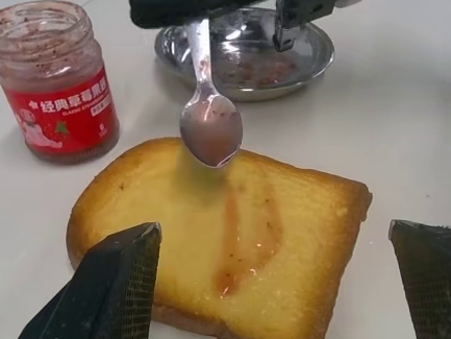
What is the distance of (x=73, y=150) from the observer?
249 millimetres

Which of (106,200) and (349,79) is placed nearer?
(106,200)

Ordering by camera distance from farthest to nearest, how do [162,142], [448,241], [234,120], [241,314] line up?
[162,142] > [234,120] > [241,314] > [448,241]

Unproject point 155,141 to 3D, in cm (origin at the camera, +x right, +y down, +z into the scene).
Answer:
(-4.1, -1.6, 24.5)

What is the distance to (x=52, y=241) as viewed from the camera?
0.213m

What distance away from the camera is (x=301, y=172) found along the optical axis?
0.730 ft

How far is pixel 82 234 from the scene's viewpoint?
0.194m

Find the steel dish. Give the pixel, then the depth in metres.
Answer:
(259,51), 0.354 metres

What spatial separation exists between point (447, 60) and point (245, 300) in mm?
301

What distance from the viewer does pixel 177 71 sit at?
0.985 ft

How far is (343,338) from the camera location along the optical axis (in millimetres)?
171

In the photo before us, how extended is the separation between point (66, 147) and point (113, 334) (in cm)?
19.9

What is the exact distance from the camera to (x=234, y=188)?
0.697ft

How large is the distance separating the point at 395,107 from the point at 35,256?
25.4 cm

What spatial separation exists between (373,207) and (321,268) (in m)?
0.071

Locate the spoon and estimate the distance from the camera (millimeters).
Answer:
(209,118), 186 millimeters

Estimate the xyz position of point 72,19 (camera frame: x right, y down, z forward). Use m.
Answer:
(-0.083, -0.081, 0.230)

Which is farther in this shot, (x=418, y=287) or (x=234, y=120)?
(x=234, y=120)

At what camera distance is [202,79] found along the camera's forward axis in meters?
0.194
